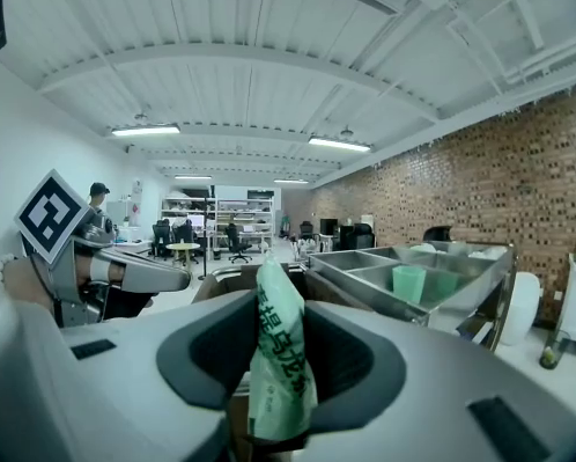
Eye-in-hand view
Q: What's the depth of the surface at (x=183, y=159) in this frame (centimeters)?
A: 366.2 centimeters
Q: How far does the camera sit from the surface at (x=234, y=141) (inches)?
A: 129.3 inches
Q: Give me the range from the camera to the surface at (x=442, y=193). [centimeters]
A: 203.4 centimeters
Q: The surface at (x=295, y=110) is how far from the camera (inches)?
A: 89.0 inches
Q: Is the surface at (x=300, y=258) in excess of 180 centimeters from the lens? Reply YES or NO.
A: YES
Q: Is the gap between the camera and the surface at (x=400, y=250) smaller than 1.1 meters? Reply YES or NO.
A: YES
